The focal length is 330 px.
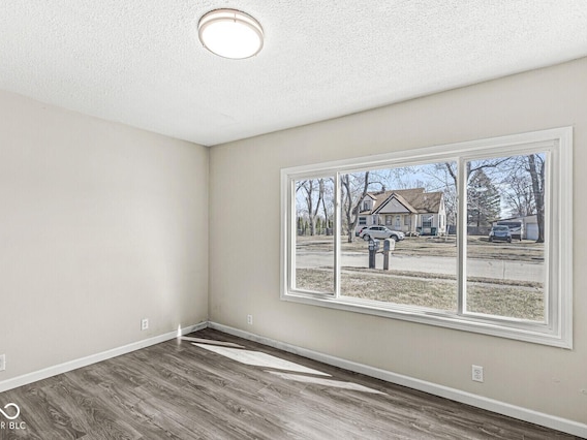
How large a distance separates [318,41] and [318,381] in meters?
2.77

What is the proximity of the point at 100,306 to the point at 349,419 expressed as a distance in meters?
2.72

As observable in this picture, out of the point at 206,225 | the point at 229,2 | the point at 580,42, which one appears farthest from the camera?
the point at 206,225

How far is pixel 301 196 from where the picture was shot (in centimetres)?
382

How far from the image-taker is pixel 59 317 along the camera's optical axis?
3.14 meters

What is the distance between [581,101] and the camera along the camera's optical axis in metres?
2.22

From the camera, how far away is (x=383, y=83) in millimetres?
2616

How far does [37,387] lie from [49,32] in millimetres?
2820

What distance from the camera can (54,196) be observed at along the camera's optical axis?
10.2 feet

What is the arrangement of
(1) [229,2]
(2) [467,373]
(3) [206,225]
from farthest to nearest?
(3) [206,225]
(2) [467,373]
(1) [229,2]

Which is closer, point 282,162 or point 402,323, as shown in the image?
point 402,323

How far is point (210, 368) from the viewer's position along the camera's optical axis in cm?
329

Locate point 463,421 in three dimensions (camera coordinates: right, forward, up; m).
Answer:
(1.23, 2.37, -1.47)

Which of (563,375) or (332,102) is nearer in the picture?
(563,375)

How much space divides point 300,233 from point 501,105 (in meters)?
2.27

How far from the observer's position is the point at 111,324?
3548 millimetres

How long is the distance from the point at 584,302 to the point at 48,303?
4333mm

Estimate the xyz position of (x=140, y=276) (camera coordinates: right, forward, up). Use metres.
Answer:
(-1.79, 3.83, -0.65)

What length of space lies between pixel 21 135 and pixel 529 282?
4.38 meters

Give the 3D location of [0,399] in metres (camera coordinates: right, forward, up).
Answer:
(-2.36, 2.66, -1.44)

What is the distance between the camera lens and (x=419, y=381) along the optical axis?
284cm

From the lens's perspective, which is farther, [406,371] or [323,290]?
[323,290]

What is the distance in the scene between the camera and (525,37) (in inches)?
78.3
